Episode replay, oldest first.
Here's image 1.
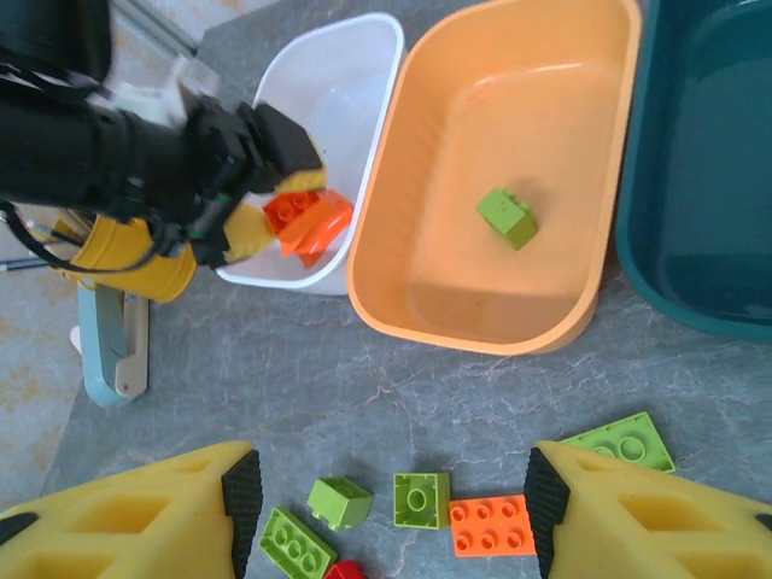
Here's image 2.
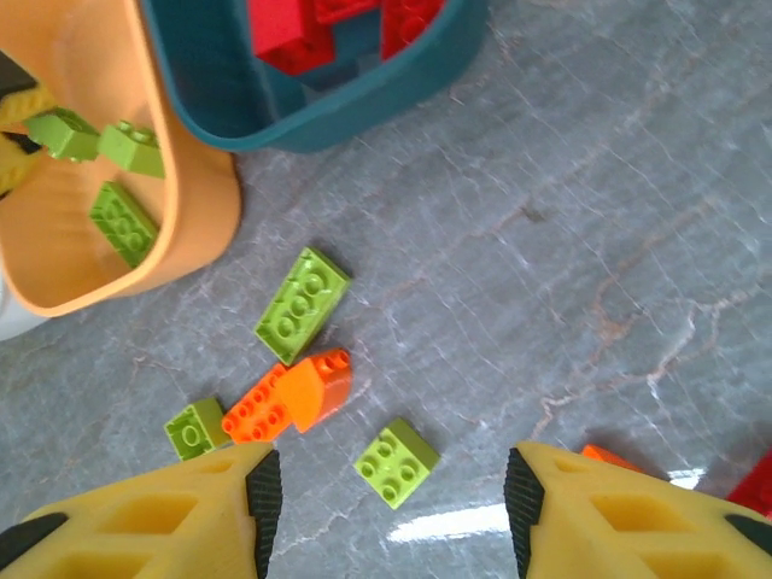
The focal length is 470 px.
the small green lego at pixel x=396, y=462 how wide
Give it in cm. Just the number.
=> 3.6
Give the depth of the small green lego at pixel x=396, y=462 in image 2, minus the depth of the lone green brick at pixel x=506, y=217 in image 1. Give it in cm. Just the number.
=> -6.4
